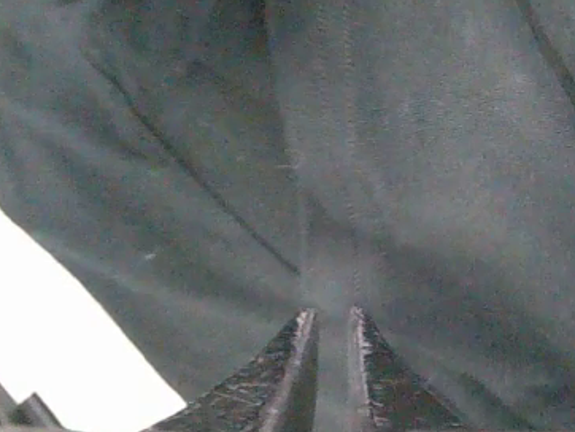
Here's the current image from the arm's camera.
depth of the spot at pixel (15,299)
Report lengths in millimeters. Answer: 285
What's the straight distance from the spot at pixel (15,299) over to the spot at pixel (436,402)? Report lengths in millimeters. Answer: 242
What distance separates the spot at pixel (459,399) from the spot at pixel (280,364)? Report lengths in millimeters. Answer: 97
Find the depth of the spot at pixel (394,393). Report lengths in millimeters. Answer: 91
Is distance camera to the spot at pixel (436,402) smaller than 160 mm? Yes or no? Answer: Yes.
